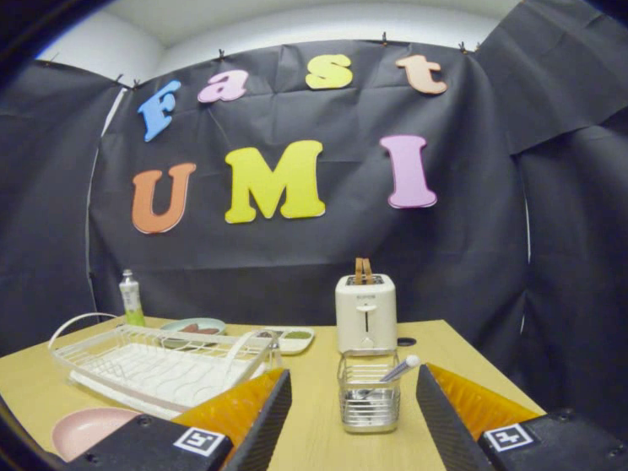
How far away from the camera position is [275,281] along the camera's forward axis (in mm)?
845

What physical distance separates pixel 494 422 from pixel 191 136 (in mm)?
1177

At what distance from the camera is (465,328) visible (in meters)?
0.75

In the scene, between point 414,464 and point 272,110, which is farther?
point 272,110

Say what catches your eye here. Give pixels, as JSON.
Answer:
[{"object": "white wire dish rack", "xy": [160, 362]}, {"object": "small metal wire basket", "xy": [370, 397]}, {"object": "white-handled spoon", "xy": [400, 369]}, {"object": "pink plate", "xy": [89, 427]}]

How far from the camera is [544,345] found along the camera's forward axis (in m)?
0.56

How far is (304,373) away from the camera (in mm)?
408

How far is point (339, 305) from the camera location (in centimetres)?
51.8

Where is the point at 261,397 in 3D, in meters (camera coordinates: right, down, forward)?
(-0.028, 0.085, 0.104)

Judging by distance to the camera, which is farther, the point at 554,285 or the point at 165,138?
the point at 165,138

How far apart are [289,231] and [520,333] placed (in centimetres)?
90.7

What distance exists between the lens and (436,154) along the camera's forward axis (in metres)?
0.81

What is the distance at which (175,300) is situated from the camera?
2.890 feet

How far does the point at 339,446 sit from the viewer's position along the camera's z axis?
19.7cm

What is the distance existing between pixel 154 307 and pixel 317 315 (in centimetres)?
64.5

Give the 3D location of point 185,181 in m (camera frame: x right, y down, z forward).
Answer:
(-0.486, -0.239, 0.920)

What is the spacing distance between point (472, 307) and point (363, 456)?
0.75 m

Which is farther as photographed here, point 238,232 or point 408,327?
point 238,232
